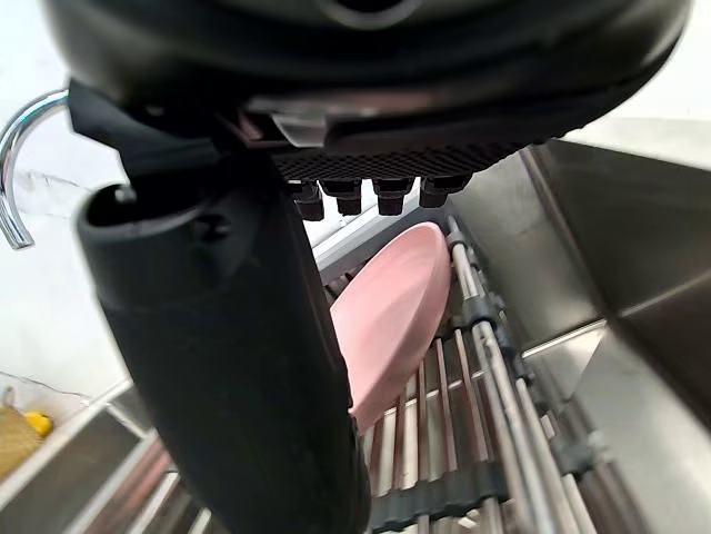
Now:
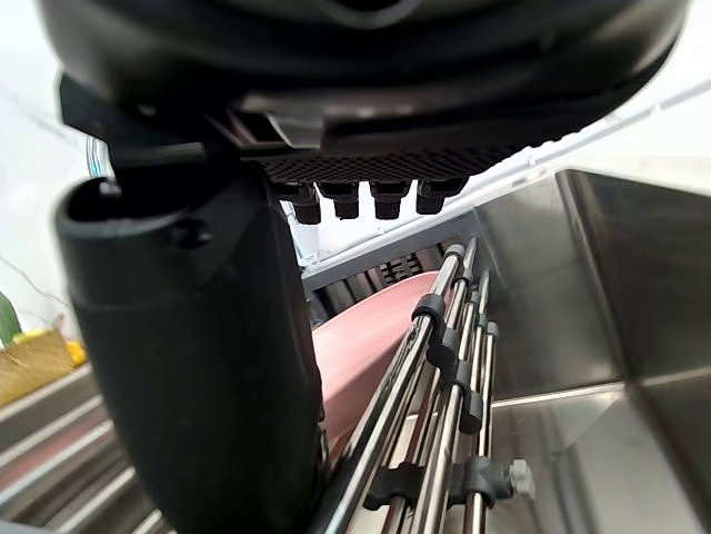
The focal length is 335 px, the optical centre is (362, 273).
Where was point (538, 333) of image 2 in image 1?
[521, 292]
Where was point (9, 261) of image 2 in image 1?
out of view
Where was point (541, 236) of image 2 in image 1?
[511, 203]
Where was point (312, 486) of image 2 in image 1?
on the gripper
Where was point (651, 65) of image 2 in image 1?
on the gripper
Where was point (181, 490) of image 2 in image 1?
on the gripper
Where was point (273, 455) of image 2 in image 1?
on the gripper
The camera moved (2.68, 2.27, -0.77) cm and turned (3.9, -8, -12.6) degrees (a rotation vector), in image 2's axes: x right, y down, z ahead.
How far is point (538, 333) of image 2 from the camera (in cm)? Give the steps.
Same point in image 1: (521, 292)
Lens distortion: small
Corrected for the turn = (521, 292) rotated by (-3.9, 8, 12.6) degrees = (573, 360)
Shift in x = 573 − 538 = 35 px
Pixels from centre = 573 − 362 = 211 px
Depth = (focal length × move right − pixels from centre × move ahead) / shift = (335 × 2.68 − 211 × (-0.77)) / 35 = (897.8 − (-162.47)) / 35 = 1060.27 / 35 = 30.3 cm
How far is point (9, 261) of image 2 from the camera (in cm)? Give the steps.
Same point in image 1: out of view, so can't triangulate
Depth ≈ 73.2 cm
